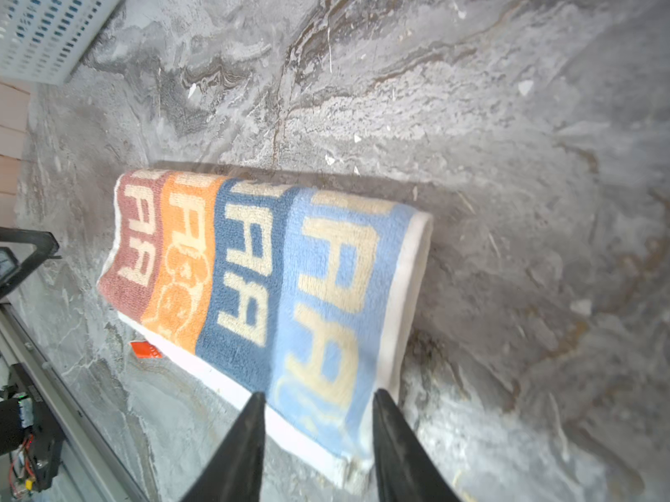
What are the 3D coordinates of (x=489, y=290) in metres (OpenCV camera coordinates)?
(0.066, 0.016, 0.125)

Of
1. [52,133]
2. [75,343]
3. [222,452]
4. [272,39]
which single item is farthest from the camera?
[52,133]

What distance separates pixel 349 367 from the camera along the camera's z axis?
129mm

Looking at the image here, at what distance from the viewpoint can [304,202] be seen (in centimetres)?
13.9

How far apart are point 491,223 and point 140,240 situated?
246 millimetres

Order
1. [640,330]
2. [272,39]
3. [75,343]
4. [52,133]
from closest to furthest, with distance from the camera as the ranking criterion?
1. [640,330]
2. [272,39]
3. [75,343]
4. [52,133]

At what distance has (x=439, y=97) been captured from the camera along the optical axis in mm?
137

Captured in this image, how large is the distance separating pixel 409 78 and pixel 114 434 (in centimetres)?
37.8

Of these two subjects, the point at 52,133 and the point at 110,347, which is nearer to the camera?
the point at 110,347

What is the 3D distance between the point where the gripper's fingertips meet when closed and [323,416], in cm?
4.9

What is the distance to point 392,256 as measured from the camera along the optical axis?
0.384 feet

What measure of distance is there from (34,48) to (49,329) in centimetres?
32.4

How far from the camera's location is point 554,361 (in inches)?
4.50

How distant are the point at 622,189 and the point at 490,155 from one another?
45 millimetres

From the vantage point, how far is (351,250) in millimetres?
126

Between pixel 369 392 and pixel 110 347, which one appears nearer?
pixel 369 392

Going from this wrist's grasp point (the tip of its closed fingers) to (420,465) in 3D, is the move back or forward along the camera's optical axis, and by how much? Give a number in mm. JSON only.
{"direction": "back", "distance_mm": 28}

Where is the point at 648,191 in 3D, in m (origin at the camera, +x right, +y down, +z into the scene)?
(0.109, -0.020, 0.104)

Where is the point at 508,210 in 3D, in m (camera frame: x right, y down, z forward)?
(0.073, -0.016, 0.123)

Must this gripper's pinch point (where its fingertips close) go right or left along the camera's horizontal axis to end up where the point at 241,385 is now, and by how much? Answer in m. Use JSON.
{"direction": "left", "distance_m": 0.049}

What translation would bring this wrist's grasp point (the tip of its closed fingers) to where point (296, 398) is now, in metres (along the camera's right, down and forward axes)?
(-0.014, 0.022, 0.050)

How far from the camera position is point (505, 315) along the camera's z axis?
122 mm

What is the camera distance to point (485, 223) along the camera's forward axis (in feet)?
0.42

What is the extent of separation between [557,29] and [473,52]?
0.03 metres

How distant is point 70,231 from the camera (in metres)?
0.34

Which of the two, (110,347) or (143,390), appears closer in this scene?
(143,390)

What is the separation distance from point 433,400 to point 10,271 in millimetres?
289
